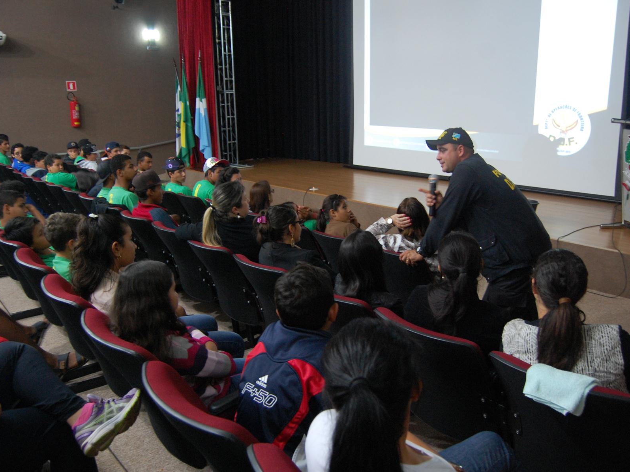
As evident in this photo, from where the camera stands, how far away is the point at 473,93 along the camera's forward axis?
21.0ft

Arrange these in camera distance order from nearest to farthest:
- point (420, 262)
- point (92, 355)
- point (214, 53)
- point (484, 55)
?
point (92, 355), point (420, 262), point (484, 55), point (214, 53)

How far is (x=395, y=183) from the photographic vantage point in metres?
7.04

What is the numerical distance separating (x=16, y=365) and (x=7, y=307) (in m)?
2.32

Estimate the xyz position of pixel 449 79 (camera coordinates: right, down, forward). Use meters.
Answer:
(1.86, -2.17, 6.66)

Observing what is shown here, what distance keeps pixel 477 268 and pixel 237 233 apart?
1696 mm

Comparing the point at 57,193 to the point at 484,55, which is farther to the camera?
the point at 484,55

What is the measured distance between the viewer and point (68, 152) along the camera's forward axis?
306 inches

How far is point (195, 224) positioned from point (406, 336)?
2397mm

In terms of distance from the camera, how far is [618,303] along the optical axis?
355 centimetres

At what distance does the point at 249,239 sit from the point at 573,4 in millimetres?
4530

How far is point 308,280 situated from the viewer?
5.03 ft

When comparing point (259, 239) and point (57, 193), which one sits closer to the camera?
point (259, 239)

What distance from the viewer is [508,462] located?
4.28ft

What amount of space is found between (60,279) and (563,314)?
1984 millimetres

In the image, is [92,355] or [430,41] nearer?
[92,355]

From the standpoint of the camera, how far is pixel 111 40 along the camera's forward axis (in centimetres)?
974

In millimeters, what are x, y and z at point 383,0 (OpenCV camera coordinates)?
(1039, -3574, 7323)

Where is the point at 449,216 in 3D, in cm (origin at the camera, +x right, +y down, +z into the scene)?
(71, -10, 256)

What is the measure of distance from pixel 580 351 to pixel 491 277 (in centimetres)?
110

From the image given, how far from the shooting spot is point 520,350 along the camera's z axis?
1.57 m

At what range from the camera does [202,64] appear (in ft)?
29.9

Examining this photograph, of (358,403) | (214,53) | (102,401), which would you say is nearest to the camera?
(358,403)
